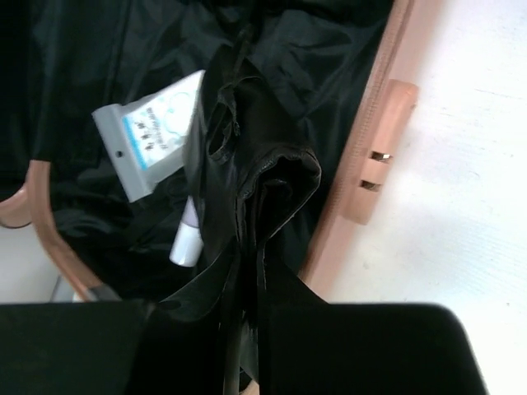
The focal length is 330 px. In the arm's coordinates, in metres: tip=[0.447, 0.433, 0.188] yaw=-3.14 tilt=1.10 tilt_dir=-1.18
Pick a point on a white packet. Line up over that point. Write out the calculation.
White packet: at (152, 140)
Going straight down, the gripper lands at: (366, 236)
Offset right in the picture ≈ -0.202 m
Offset up in the picture ≈ 0.102 m
Picture right, in the arm's axes = (cos(yaw), sin(yaw)) = (cos(-3.14), sin(-3.14)) = (-1.000, -0.002)
Picture up, in the arm's axes = (-sin(yaw), cos(yaw)) = (0.002, -1.000)
Move = offset right × picture right + offset up × picture up = -0.202 × (-1.000, -0.002) + 0.102 × (0.002, -1.000) = (0.202, -0.102) m
Target = tip + move = (0.447, 0.433) + (0.202, -0.102) = (0.649, 0.331) m
Length of the move = √(0.202² + (-0.102)²) = 0.226 m
Lined up before moving (within 0.02 m)? 0.226 ≥ 0.02, so no
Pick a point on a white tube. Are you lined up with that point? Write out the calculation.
White tube: at (185, 239)
Going straight down, the gripper lands at: (366, 236)
Offset right in the picture ≈ -0.184 m
Offset up in the picture ≈ -0.002 m
Picture right, in the arm's axes = (cos(yaw), sin(yaw)) = (cos(-3.14), sin(-3.14)) = (-1.000, -0.002)
Picture up, in the arm's axes = (-sin(yaw), cos(yaw)) = (0.002, -1.000)
Move = offset right × picture right + offset up × picture up = -0.184 × (-1.000, -0.002) + (-0.002) × (0.002, -1.000) = (0.184, 0.002) m
Target = tip + move = (0.447, 0.433) + (0.184, 0.002) = (0.631, 0.435) m
Length of the move = √(0.184² + 0.002²) = 0.184 m
Lined up (within 0.02 m)? 0.184 ≥ 0.02, so no
